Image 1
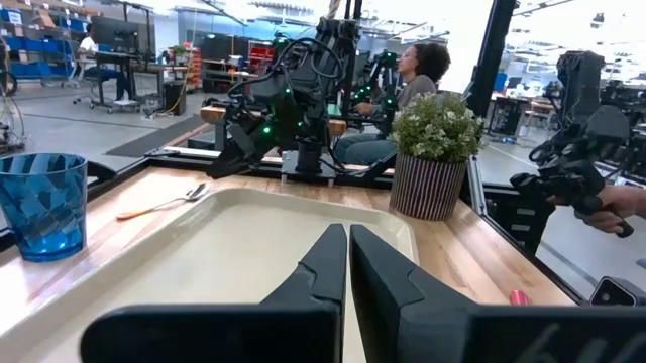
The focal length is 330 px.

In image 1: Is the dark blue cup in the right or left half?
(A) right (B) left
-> (B) left
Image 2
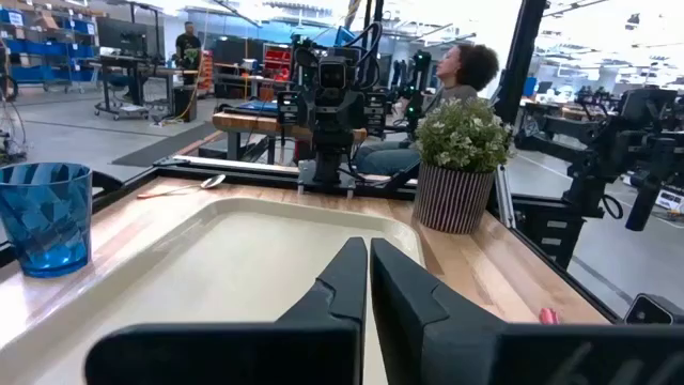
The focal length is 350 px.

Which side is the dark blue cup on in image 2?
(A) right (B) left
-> (B) left
